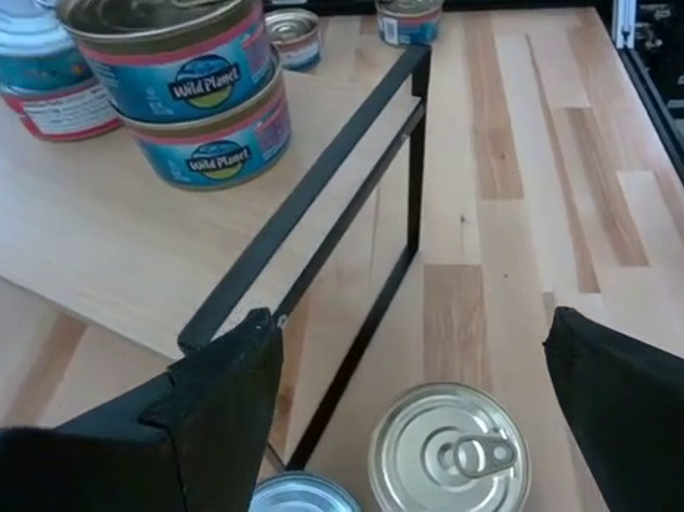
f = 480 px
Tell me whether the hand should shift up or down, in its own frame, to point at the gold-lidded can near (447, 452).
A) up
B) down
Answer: B) down
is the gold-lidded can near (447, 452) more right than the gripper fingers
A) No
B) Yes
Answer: B) Yes
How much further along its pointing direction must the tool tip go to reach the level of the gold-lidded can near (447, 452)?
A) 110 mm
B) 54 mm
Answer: A) 110 mm
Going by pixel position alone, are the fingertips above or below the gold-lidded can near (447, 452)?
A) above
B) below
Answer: A) above
